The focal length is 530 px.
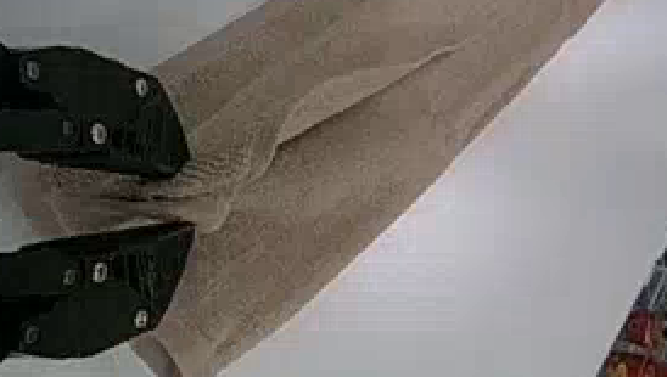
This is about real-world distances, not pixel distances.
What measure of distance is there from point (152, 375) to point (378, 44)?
0.215m

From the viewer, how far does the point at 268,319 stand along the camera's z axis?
27.4 cm

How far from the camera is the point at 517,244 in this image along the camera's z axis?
1.490 ft

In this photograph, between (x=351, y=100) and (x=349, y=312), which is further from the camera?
(x=349, y=312)

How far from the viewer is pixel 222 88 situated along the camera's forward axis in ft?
0.847

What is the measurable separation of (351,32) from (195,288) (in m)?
0.160

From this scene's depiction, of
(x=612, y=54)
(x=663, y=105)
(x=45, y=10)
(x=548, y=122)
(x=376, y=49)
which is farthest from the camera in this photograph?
(x=663, y=105)

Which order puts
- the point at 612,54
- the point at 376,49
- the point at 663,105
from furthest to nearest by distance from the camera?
the point at 663,105
the point at 612,54
the point at 376,49

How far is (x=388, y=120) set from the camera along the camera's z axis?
0.320 meters

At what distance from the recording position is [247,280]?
27.0 centimetres

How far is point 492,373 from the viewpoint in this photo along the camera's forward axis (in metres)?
0.442

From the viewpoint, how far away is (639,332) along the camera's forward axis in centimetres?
159.2

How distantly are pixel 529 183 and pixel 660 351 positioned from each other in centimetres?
156.2

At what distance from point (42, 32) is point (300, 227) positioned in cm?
14.5

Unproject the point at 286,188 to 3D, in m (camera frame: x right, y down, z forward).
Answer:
(-0.024, 0.000, 0.279)

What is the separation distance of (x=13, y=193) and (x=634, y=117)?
60.5 centimetres

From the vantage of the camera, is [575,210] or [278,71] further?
[575,210]

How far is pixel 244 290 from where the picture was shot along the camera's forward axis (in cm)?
26.8

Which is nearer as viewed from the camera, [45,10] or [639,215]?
[45,10]

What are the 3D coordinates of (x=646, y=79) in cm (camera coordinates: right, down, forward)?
(37.0, -13.0, 60.0)

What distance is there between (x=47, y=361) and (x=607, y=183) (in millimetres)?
536

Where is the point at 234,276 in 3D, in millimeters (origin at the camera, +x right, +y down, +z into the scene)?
(-49, 44, 266)

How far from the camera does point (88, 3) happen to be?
0.230 m
